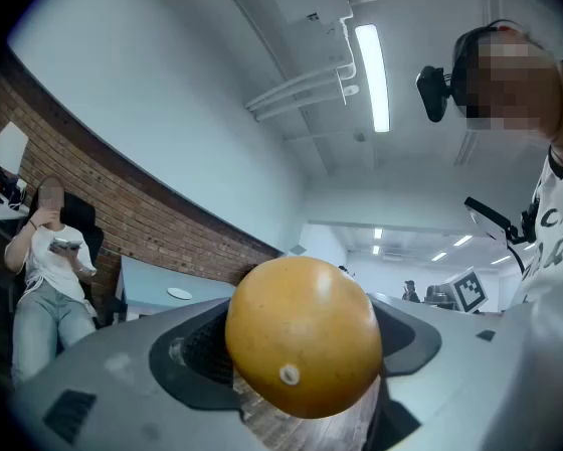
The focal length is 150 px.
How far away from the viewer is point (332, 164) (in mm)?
2794

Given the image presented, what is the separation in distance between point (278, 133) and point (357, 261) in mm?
5425

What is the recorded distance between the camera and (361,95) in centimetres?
139.4

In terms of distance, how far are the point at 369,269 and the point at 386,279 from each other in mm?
757

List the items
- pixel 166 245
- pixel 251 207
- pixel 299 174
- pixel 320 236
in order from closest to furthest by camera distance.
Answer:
pixel 166 245
pixel 251 207
pixel 299 174
pixel 320 236

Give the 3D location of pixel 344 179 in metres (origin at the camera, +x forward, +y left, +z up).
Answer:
(2.659, -1.181, 0.875)

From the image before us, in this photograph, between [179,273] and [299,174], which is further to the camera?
[299,174]

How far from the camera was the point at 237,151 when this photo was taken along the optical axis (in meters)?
1.691

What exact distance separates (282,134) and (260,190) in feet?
3.568

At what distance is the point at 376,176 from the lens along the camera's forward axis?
2.310 meters

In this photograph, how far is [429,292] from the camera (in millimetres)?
194

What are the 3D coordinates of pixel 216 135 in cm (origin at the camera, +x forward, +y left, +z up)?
(143.4, 70.6, 94.7)

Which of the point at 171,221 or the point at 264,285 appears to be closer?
the point at 264,285

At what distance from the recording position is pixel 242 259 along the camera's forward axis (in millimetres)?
2063

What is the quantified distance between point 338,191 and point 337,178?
31.3 cm

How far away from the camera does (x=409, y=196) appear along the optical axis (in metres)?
1.881

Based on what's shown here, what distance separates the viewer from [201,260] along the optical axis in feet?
5.203
